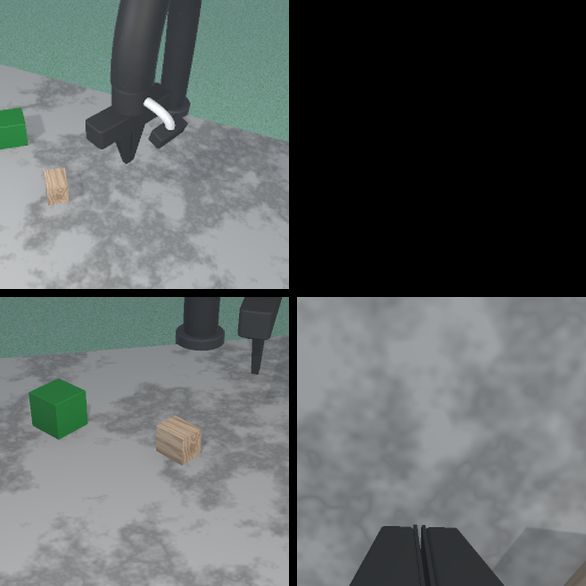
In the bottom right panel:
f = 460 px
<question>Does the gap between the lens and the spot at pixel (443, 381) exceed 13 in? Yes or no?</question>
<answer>No.</answer>
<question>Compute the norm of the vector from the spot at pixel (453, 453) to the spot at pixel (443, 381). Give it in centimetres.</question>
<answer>3.3 cm.</answer>
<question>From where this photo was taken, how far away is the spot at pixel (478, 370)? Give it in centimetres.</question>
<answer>18.9 cm.</answer>
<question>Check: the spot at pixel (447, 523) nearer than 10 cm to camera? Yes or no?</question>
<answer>No.</answer>
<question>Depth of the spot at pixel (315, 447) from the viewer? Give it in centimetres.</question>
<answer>19.7 cm.</answer>
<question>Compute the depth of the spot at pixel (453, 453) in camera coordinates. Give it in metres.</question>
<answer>0.203 m.</answer>
